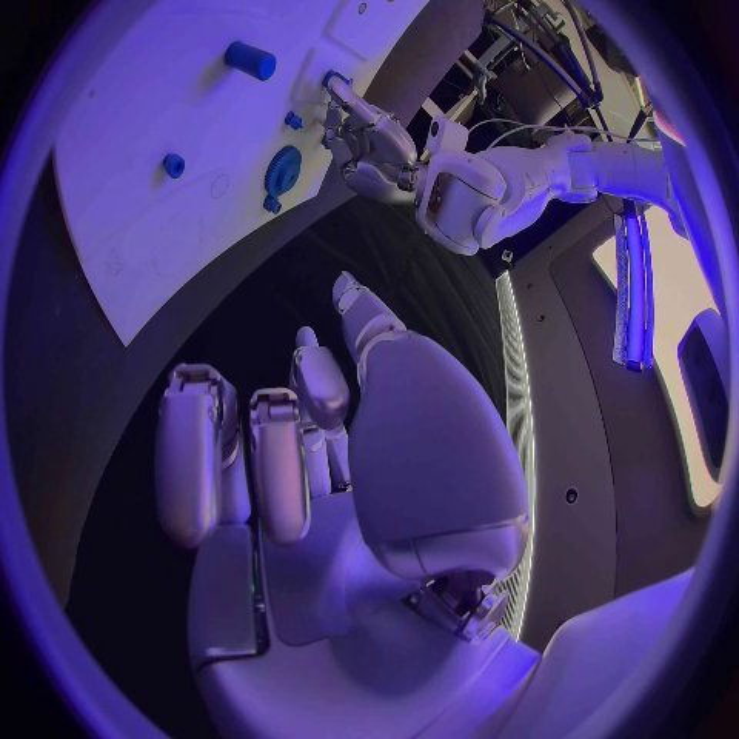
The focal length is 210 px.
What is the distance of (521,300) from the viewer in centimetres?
187.5

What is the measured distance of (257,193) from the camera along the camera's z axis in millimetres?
208

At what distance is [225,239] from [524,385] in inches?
74.05

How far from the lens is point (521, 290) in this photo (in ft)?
6.412

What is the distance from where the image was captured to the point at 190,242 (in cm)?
15.4

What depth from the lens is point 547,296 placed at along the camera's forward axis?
1.583 m

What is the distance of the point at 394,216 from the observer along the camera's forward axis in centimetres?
121.5

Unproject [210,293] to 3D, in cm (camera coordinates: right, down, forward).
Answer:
(-23.7, -9.4, 25.9)

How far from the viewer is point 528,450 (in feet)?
3.550

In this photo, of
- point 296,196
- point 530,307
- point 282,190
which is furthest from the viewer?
point 530,307

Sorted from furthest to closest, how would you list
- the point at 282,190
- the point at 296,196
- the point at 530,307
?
the point at 530,307
the point at 296,196
the point at 282,190

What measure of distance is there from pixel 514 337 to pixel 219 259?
2.224 meters

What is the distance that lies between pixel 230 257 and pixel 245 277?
0.317 ft

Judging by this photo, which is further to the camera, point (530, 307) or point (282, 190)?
point (530, 307)

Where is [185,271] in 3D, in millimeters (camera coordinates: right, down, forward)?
(-202, -89, 172)

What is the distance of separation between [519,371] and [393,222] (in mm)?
1400

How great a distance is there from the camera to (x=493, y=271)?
226.7 centimetres

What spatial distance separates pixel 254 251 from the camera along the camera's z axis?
1.039 feet

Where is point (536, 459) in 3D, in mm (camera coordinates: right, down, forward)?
(1108, 464, 1010)

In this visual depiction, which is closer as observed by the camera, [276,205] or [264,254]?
[276,205]

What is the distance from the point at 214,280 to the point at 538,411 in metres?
1.768

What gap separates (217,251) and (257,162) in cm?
10.2
